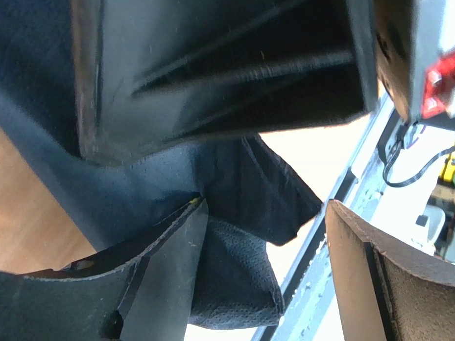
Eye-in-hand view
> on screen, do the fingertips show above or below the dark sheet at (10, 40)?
Below
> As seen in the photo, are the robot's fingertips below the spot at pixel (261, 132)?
Yes
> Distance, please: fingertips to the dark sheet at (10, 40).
About 0.108 m
